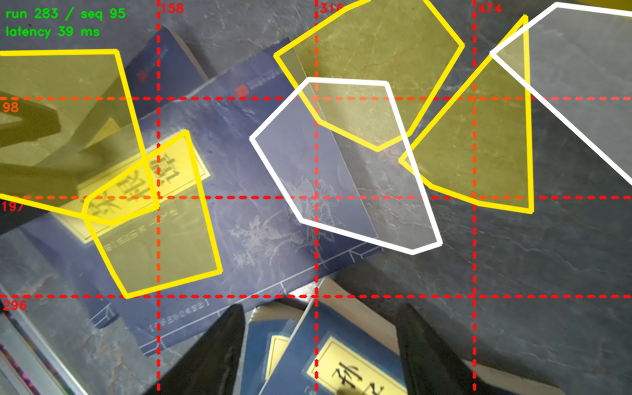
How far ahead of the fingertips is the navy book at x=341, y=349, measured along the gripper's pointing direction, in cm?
around 0.9 cm

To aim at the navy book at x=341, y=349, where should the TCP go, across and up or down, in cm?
right 1.3 cm, down 3.9 cm

